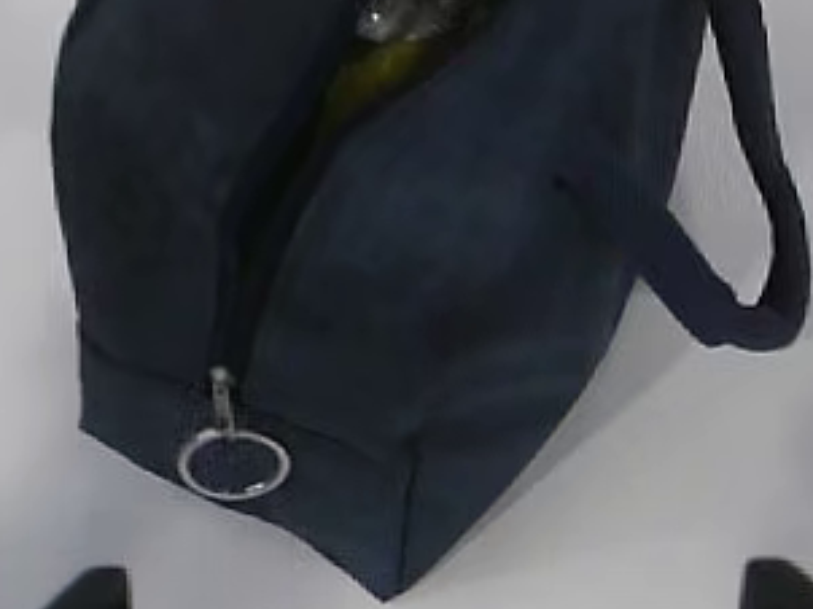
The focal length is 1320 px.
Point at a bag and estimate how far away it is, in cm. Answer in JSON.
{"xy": [375, 68], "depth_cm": 31.7}
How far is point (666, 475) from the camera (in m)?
0.437
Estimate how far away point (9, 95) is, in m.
0.595
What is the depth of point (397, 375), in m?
0.314
